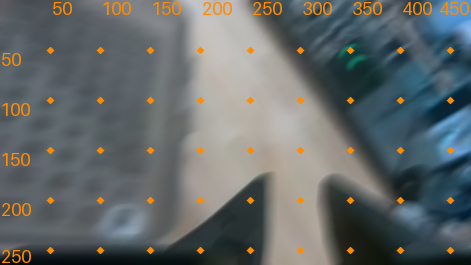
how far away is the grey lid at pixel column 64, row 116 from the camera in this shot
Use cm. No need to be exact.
19

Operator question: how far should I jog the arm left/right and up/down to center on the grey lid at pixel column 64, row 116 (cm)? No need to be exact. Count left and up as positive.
(14, 0)

